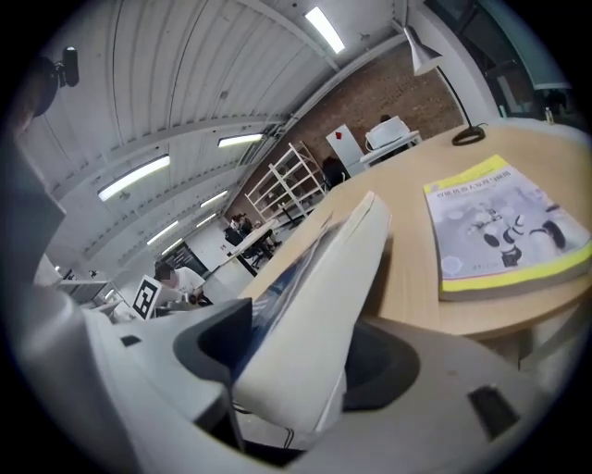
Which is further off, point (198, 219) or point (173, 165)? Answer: Farther: point (198, 219)
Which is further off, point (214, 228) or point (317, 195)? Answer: Farther: point (214, 228)
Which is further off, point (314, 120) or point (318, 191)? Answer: Farther: point (318, 191)
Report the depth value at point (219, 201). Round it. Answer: 5.6 m.
